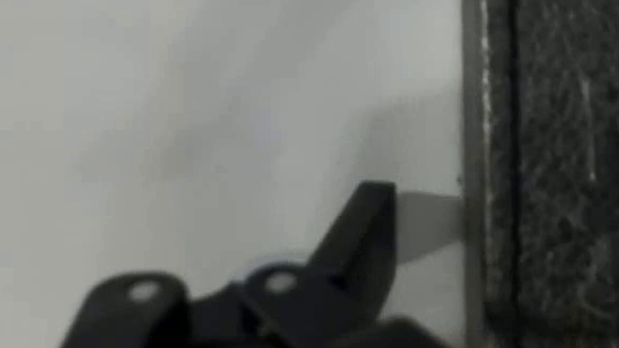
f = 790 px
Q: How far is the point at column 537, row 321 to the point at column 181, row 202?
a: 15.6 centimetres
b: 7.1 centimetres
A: b
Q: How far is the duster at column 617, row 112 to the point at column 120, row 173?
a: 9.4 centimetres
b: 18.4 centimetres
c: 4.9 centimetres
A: a
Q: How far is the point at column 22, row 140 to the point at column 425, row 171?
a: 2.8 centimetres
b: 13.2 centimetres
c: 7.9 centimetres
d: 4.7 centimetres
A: c
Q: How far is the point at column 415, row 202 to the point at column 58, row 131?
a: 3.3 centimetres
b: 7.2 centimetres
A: b
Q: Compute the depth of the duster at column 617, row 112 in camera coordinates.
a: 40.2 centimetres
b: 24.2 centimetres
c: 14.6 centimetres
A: c
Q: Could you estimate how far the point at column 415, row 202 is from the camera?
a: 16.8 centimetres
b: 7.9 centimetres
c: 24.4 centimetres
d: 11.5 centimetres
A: a
